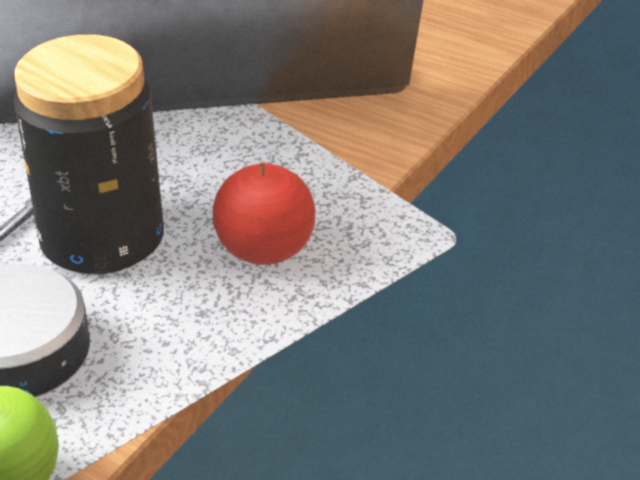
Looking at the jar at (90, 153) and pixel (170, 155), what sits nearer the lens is the jar at (90, 153).
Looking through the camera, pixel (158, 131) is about 92.3 cm away.
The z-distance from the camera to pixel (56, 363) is 71.2 cm.
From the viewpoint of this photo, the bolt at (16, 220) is 83.1 cm away.
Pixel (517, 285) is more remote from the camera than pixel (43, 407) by 115.8 cm.
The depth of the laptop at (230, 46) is 89.2 cm.
